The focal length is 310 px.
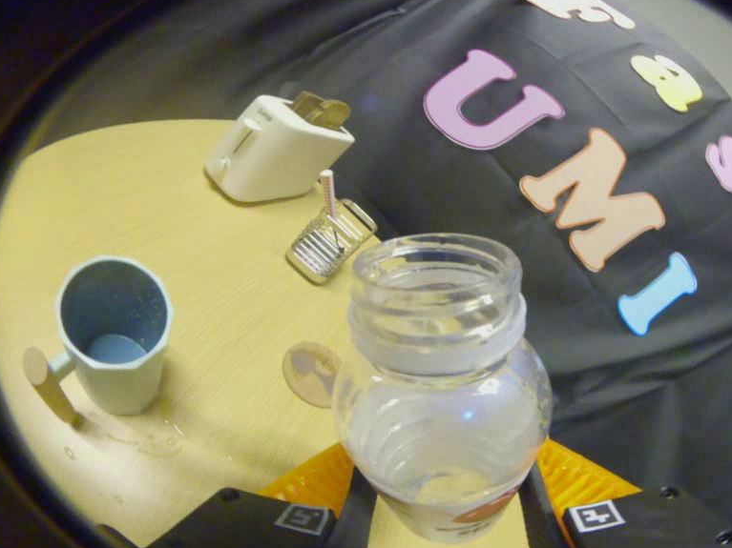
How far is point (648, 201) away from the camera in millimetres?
547

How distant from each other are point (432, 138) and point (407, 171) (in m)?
0.118

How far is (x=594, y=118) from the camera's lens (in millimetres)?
538

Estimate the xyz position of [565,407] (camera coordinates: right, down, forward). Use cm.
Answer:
(61.7, 48.7, 75.9)

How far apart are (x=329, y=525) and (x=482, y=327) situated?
0.256 feet

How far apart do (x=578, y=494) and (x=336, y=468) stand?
0.091m

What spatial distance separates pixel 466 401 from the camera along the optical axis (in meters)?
0.071

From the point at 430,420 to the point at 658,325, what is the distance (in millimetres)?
1011

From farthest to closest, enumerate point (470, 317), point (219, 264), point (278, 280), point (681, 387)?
point (681, 387) > point (278, 280) > point (219, 264) > point (470, 317)

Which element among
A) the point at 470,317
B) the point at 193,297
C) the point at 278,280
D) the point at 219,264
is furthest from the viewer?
the point at 278,280

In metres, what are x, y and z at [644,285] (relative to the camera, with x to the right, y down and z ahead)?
(0.758, 0.009, 0.614)

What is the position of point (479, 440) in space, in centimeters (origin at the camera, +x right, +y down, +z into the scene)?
(2.8, 5.1, 6.8)

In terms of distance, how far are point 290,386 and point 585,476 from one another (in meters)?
0.269

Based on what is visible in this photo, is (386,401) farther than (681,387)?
No

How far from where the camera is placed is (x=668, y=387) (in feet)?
1.990

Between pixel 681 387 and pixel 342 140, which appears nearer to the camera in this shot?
pixel 342 140

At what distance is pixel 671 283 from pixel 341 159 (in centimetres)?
103.2

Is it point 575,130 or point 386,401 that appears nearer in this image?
point 386,401

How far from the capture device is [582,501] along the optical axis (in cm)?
5.3

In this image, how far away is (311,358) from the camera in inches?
12.42

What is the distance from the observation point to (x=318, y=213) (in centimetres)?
59.2

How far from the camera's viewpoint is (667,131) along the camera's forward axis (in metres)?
0.447

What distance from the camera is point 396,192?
79.4 centimetres
